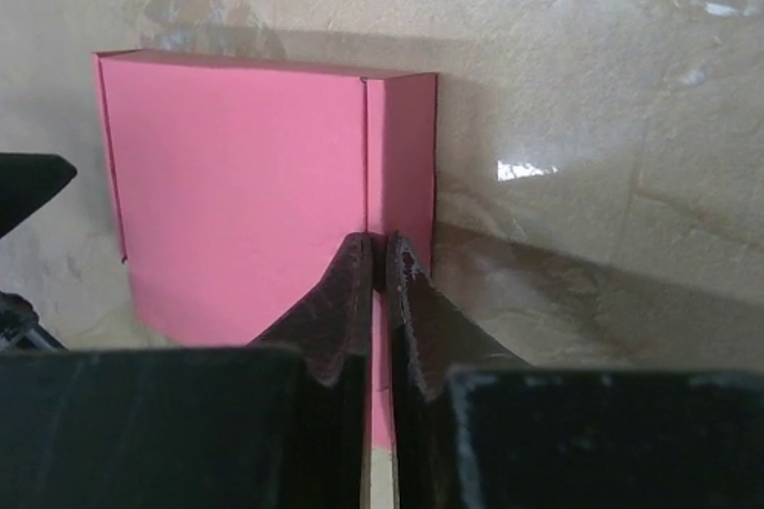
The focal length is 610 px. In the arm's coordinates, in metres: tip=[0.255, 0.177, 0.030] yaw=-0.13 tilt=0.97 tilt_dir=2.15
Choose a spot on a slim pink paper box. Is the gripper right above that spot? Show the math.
Slim pink paper box: at (246, 163)
Where the gripper would land: (437, 226)
Offset right in the picture ≈ -0.044 m
Offset up in the picture ≈ 0.015 m
Picture right, in the arm's axes = (cos(yaw), sin(yaw)) = (cos(-0.13), sin(-0.13)) = (0.992, -0.130)
Picture up, in the arm's axes = (-sin(yaw), cos(yaw)) = (0.130, 0.992)
Move = offset right × picture right + offset up × picture up = -0.044 × (0.992, -0.130) + 0.015 × (0.130, 0.992) = (-0.042, 0.021) m
Target = tip + move = (0.255, 0.177) + (-0.042, 0.021) = (0.213, 0.198) m
Distance to move = √((-0.042)² + 0.021²) = 0.047 m
Lined up (within 0.02 m)? 0.047 ≥ 0.02, so no
